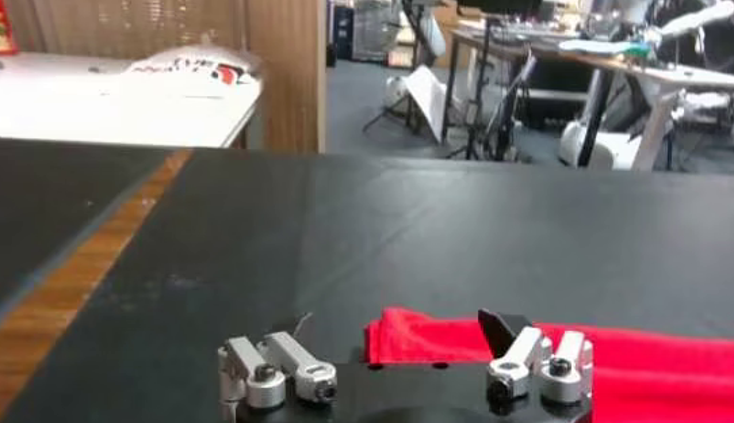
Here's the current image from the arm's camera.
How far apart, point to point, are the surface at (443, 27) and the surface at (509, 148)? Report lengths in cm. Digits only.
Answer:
148.7
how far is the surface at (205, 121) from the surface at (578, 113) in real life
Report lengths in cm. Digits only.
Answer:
374.6
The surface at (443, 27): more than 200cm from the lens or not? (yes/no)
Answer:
Yes.
